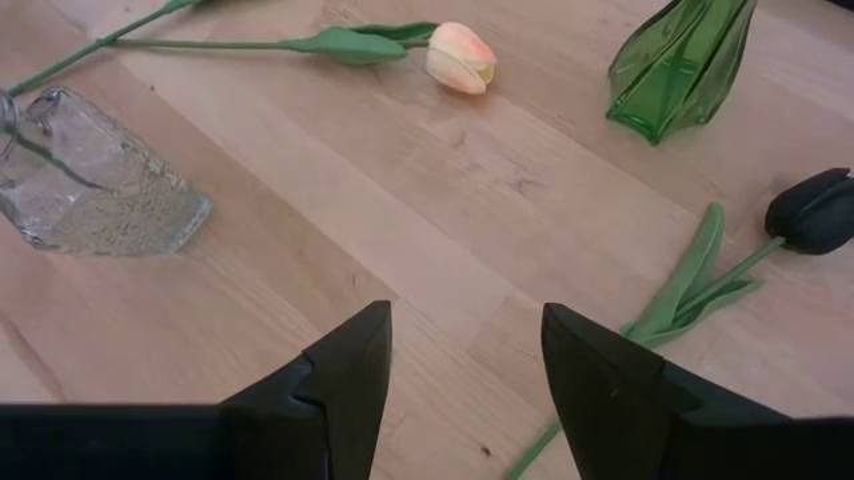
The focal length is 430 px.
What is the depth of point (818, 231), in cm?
20.4
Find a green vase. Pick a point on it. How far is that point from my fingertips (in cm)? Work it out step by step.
Where the fingertips would meet: at (470, 315), depth: about 10.9 cm
Green vase: at (674, 60), depth: about 21.2 cm
Forward = object depth - fingertip depth = 21.2 - 10.9 = 10.3 cm
Right of the fingertips: about 11.2 cm
Down from the fingertips: about -10.9 cm
Straight-line distance = sqrt(forward^2 + right^2 + down^2) = sqrt(10.3^2 + 11.2^2 + (-10.9)^2) = 18.7 cm
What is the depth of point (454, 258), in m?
0.259
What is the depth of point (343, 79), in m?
0.301
